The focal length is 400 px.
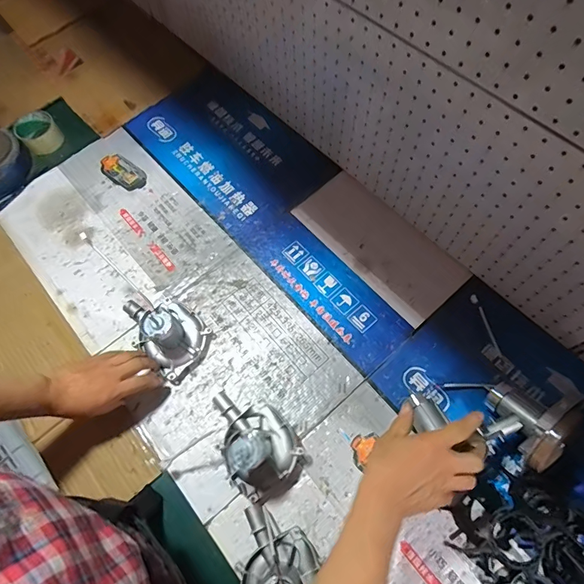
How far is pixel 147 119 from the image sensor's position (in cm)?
97.6

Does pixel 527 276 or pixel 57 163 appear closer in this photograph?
pixel 527 276

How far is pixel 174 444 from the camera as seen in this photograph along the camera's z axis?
2.048 ft

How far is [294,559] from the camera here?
54.4 cm

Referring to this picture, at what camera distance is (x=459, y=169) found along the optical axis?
0.58m

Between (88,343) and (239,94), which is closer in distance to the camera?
(88,343)

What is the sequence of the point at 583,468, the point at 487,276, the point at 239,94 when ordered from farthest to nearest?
the point at 239,94 > the point at 487,276 > the point at 583,468

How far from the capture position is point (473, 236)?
2.138 feet

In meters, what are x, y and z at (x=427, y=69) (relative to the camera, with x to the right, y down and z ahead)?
(0.176, -0.289, 0.521)

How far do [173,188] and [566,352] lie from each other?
796 millimetres

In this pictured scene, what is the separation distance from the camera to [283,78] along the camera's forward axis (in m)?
0.81

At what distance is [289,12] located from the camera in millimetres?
675

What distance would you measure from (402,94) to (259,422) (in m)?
0.53

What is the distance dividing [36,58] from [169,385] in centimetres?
128.9

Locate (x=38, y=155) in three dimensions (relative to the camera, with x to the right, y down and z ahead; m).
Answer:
(-0.596, -0.322, 0.942)

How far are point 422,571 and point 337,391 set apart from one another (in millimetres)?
265

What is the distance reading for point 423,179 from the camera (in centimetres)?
65.2

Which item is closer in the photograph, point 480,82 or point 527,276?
point 480,82

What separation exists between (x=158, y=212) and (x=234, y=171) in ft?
0.60

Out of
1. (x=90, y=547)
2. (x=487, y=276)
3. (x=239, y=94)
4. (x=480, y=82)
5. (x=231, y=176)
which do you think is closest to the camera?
(x=90, y=547)

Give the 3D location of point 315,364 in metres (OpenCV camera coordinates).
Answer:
(0.038, 0.120, 0.665)

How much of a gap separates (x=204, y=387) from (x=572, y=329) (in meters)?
0.58

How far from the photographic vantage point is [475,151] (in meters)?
0.54
